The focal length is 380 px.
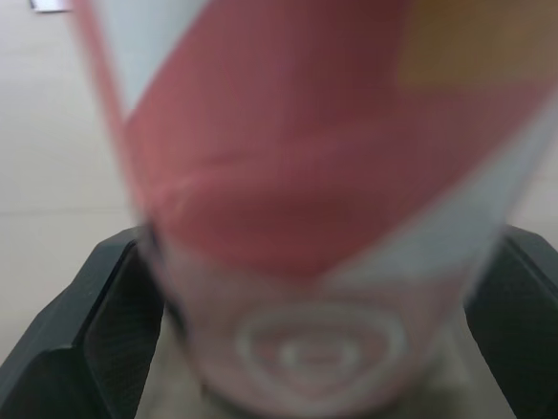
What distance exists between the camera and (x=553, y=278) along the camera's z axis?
62 mm

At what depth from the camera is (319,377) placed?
6.2cm

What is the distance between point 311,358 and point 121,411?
3.5 cm

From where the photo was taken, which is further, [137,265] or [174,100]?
[137,265]

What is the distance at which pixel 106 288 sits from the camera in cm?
6.3

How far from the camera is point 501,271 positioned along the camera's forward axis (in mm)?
72

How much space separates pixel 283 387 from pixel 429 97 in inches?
2.00

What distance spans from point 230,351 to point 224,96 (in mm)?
41

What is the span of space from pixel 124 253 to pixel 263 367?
33 millimetres

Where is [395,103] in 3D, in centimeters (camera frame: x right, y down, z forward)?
(1.4, -1.3, 4.5)

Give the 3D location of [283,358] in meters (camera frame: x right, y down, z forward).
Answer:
(0.001, 0.024, 0.061)

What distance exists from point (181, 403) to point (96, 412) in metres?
0.022

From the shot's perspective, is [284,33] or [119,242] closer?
[284,33]

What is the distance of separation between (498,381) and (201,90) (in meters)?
0.075

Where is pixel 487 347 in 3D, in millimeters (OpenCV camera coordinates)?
(42, 28, 74)

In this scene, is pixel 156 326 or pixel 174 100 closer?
pixel 174 100

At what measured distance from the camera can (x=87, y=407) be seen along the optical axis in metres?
0.059

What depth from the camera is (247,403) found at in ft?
0.224

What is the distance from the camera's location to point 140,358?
0.230 ft

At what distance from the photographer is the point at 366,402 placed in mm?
67

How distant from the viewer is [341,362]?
6.0 centimetres
